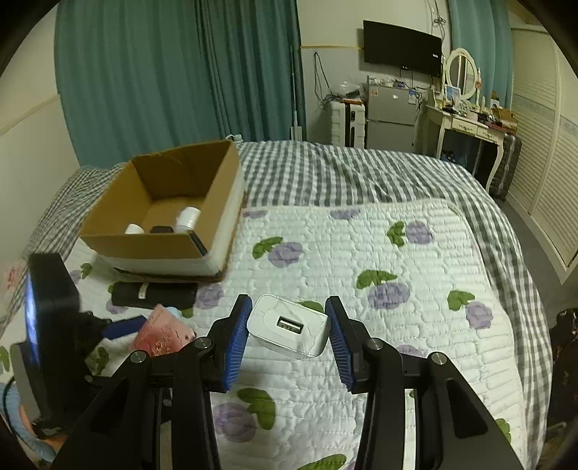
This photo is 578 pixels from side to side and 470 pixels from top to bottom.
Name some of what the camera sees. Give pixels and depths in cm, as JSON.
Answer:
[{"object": "white plastic USB charger block", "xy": [289, 325], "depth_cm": 9.5}, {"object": "floral quilted bed", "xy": [361, 253], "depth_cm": 27.7}]

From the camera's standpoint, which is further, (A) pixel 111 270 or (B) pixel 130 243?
(A) pixel 111 270

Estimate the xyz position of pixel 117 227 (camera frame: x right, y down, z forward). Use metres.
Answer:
(-0.296, -0.025, 0.302)

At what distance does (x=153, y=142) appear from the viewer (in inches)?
47.98

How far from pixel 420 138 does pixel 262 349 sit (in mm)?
2146

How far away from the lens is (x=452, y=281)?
21.8 centimetres

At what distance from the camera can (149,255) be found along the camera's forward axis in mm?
236

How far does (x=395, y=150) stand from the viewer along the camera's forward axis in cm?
156.3

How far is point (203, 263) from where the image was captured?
0.815 ft

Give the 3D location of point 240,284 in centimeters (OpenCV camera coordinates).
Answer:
(-6.1, 5.3, 27.4)

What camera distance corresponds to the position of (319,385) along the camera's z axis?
17.4 centimetres

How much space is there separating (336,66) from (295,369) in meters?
2.143

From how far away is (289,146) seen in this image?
0.490 metres

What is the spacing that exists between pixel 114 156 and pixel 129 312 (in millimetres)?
1234

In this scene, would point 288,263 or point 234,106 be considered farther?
point 234,106

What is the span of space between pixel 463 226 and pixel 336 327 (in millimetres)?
316

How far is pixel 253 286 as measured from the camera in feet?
0.880
